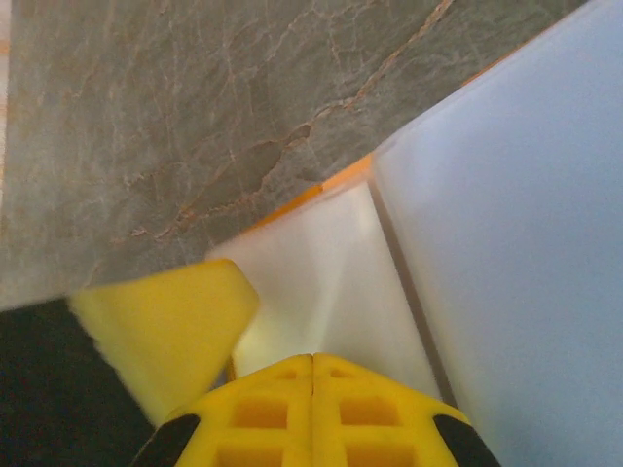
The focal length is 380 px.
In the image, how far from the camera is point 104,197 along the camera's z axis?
210 mm

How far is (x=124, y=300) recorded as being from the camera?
78 mm

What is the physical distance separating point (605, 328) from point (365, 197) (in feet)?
0.180

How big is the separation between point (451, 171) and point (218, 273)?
6.0cm

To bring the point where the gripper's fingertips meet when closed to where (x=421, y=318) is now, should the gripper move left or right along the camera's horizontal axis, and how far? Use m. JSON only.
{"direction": "right", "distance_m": 0.024}

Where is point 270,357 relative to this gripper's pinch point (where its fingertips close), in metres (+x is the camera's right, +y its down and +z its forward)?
(-0.014, 0.004, 0.023)

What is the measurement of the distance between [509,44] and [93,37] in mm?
244

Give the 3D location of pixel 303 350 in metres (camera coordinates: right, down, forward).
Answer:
(-0.003, 0.034, 0.108)

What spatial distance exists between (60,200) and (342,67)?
23.7 cm

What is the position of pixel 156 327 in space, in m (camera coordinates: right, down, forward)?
(-0.034, 0.020, 0.080)

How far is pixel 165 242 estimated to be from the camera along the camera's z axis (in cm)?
16.6

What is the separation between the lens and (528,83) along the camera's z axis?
72 millimetres

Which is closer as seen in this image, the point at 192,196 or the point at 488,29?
the point at 488,29

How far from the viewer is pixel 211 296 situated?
9.1 centimetres

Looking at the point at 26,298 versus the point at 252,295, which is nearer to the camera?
the point at 252,295

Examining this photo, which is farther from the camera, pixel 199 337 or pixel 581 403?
pixel 199 337

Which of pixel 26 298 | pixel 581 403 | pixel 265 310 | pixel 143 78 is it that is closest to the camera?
pixel 581 403

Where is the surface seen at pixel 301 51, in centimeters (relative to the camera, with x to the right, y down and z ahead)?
(-0.4, -5.6, 11.8)

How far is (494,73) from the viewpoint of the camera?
0.256ft

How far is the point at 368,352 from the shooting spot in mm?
94

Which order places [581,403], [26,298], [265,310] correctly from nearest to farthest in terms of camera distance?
[581,403] → [265,310] → [26,298]

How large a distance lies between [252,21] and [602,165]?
0.118 m

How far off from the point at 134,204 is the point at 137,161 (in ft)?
0.071

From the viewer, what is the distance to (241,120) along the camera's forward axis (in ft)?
0.444

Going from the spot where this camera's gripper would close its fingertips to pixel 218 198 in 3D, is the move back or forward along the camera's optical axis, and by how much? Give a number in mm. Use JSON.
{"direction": "forward", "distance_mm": 49}

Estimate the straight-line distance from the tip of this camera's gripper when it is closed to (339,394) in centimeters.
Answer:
2.4

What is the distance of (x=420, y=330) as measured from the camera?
0.087 m
